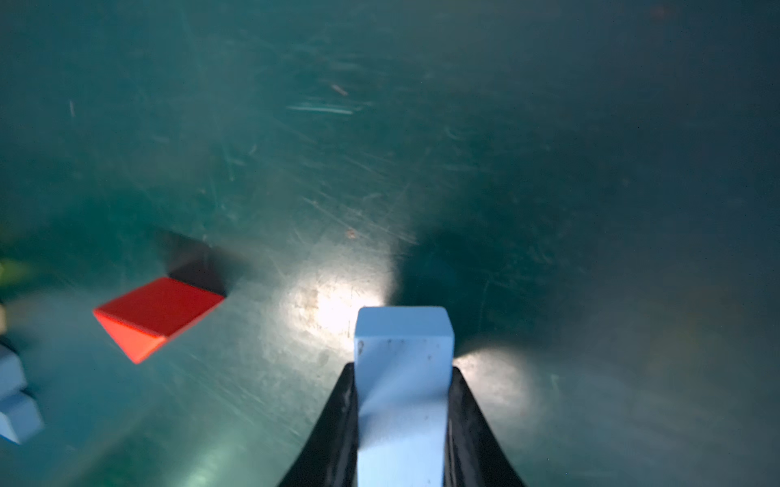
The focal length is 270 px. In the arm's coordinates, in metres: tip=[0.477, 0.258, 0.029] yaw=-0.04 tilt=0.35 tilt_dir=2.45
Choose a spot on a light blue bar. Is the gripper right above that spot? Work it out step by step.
Light blue bar: at (402, 337)
Spot straight below the gripper: (401, 395)
Gap right in the picture ≈ 0.002 m
Gap up in the picture ≈ 0.028 m
Picture right, in the arm's axes = (cos(yaw), sin(yaw)) = (cos(-0.04), sin(-0.04)) = (0.999, -0.040)
Picture up, in the arm's axes = (-sin(yaw), cos(yaw)) = (0.040, 0.999)
Move = gap right · picture right + gap up · picture up = 0.002 · (0.999, -0.040) + 0.028 · (0.040, 0.999) = (0.003, 0.028) m
New position = tip + move = (0.477, 0.258) + (0.003, 0.028) = (0.480, 0.286) m
Length of the move = √(0.003² + 0.028²) = 0.028 m
Lined up (within 0.02 m)? 0.028 ≥ 0.02, so no
